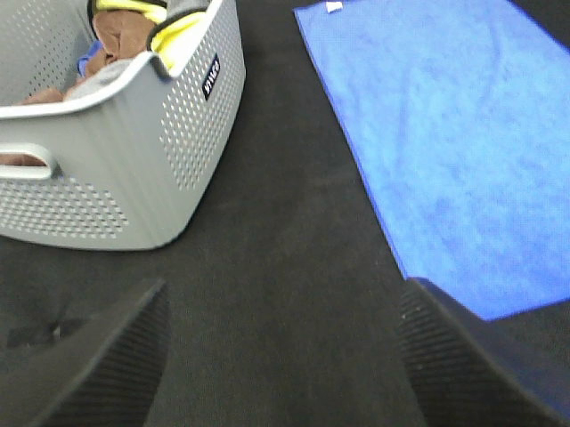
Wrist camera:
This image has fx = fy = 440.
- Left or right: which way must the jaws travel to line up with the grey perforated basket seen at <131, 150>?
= left
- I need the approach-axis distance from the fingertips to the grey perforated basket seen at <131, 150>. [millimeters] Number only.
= 237
